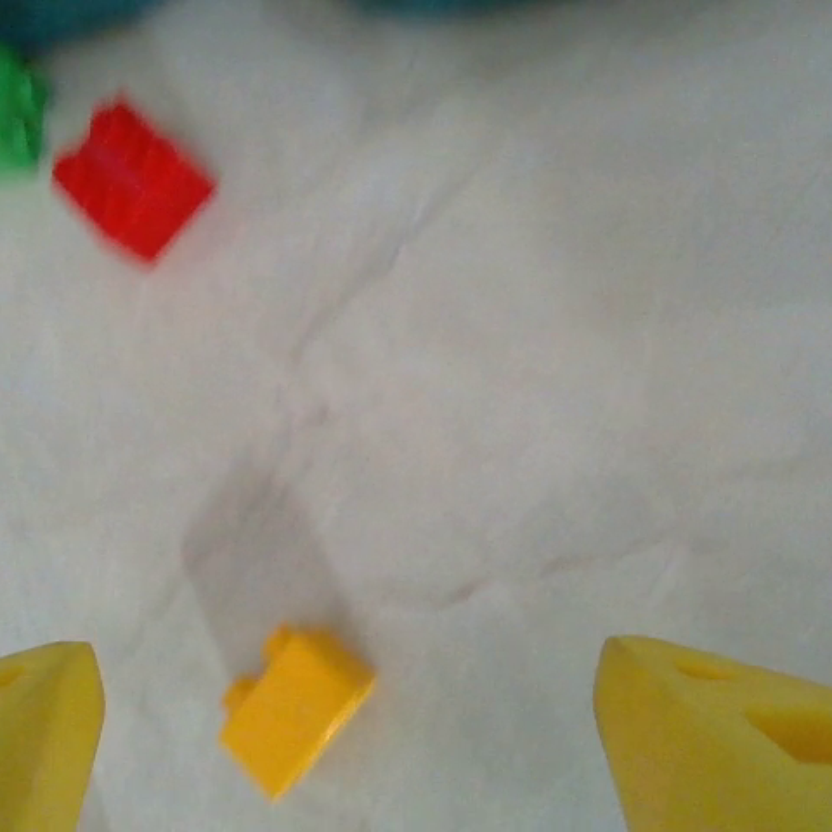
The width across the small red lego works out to 1.3 inches.
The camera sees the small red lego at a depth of 7.0 inches.
